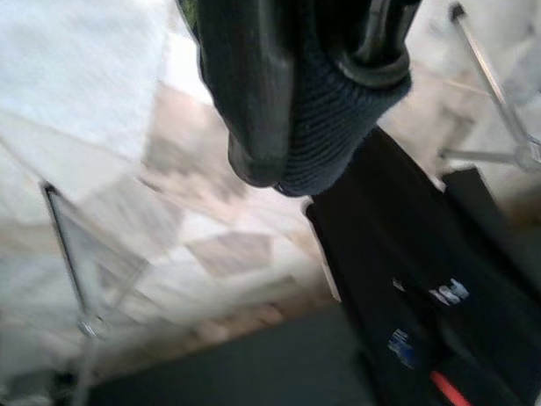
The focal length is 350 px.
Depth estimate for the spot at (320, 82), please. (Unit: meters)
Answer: 0.064 meters
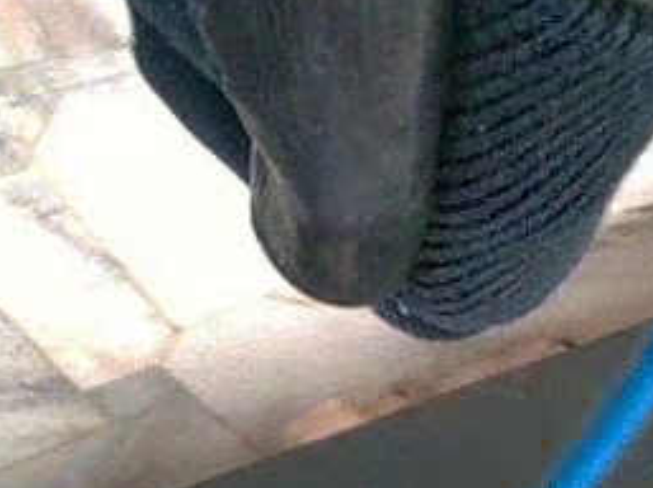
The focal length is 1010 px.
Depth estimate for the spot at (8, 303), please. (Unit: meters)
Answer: 1.026 meters
